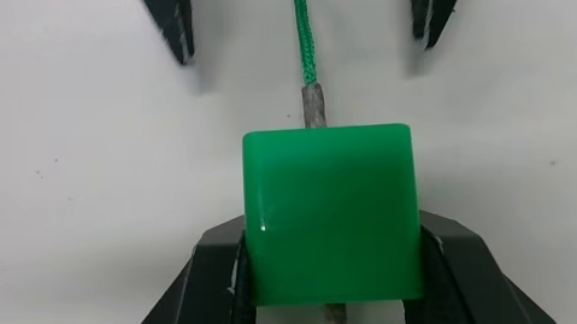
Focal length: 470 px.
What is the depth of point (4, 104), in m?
0.107
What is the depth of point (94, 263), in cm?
10.0
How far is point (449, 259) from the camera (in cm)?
7.1
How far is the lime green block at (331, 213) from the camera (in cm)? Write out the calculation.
Actual size ≈ 2.9 cm
Endpoints: (327, 129), (336, 301)
Size in the image = √((336 − 327)² + (301 − 129)²) = 172 px
Depth = focal length × actual size / size in the image = 470 × 2.9 / 172 = 7.9 cm
